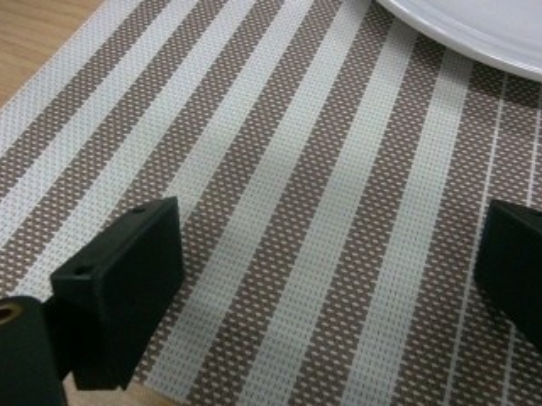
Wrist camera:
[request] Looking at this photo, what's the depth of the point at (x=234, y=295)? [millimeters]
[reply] 99 mm
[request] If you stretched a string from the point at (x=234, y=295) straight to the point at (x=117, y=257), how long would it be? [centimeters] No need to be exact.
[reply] 4 cm
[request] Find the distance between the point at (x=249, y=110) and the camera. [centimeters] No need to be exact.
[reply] 13 cm
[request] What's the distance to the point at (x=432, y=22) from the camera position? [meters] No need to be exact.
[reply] 0.12 m
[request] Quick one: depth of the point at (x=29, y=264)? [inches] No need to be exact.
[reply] 4 in
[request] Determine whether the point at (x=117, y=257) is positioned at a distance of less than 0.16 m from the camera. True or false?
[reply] true
